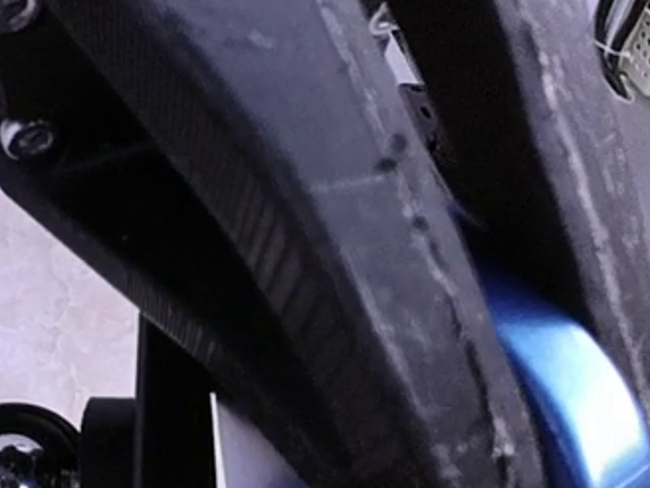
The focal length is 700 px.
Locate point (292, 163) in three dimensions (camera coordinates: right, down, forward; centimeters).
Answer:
(-0.2, -0.5, 3.9)

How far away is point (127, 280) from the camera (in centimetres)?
7.1

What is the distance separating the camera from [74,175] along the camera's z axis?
7.6cm

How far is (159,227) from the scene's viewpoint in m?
0.073

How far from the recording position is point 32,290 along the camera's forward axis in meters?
0.374

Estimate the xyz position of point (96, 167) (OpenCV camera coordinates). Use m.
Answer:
(-0.026, -0.009, 0.077)

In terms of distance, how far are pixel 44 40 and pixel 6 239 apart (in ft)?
1.236

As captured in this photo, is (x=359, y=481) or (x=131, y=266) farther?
(x=131, y=266)

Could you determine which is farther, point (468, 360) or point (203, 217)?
point (203, 217)

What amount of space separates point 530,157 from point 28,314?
36.3cm

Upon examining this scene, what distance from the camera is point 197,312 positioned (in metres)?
0.066

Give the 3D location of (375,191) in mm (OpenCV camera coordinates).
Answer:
(3, -3, 41)

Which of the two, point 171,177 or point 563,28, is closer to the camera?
point 563,28

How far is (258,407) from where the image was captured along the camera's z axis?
0.063 m

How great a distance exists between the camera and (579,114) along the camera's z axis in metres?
0.048

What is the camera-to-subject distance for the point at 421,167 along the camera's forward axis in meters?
0.042

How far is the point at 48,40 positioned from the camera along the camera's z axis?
0.194ft

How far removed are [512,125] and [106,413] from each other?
0.081 metres

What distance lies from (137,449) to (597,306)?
66 mm

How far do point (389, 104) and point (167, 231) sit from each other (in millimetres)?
38
